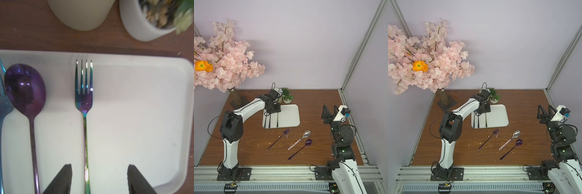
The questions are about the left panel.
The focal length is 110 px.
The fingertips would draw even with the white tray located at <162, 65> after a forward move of 0.12 m.
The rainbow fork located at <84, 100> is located 0.08 m from the end effector's fingertips.
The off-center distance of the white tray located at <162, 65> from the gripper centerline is 0.11 m right.
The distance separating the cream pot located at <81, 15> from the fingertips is 0.13 m.
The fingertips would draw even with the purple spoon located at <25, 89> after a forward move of 0.05 m.
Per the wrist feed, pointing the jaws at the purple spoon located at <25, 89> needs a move up.
